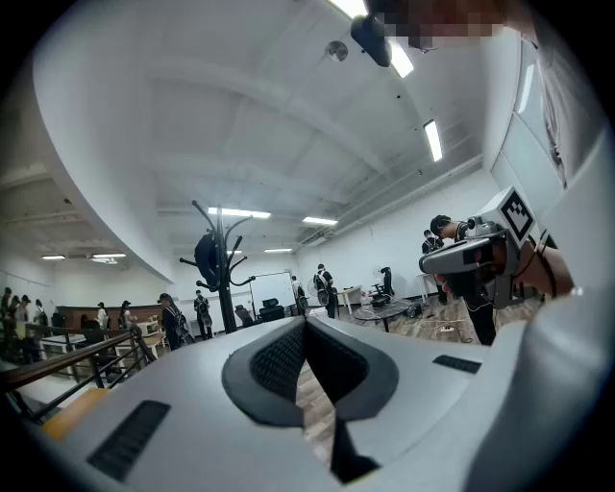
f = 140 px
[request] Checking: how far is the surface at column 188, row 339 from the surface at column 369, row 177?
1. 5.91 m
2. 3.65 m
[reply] 1.
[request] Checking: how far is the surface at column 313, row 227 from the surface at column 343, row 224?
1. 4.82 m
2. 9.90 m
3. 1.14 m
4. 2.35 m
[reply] 3.
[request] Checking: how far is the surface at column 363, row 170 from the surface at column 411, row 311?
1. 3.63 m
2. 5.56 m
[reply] 1.
